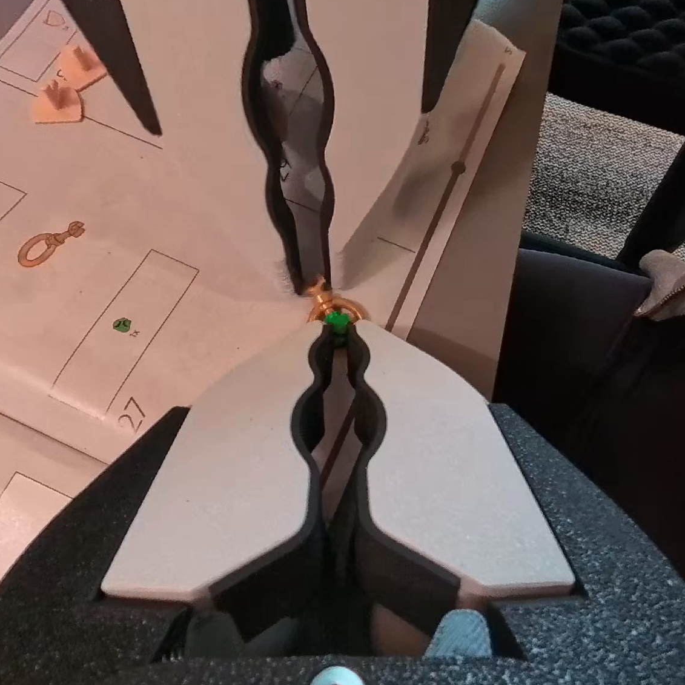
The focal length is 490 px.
In the depth comparison of the spot at pixel 601,141 and the spot at pixel 263,373, the closer one is the spot at pixel 263,373.
Taking depth into account, the spot at pixel 601,141 and the spot at pixel 395,81 are 1136 mm apart.
The spot at pixel 395,81 is at a depth of 114 mm.
Between the spot at pixel 20,171 and the spot at pixel 300,461, the one lying at greater depth is the spot at pixel 20,171.
The estimated distance from the spot at pixel 665,143 to the spot at pixel 263,373 is 1263 mm.
Between the spot at pixel 665,143 and the spot at pixel 161,396, the object deeper in the scene is the spot at pixel 665,143.
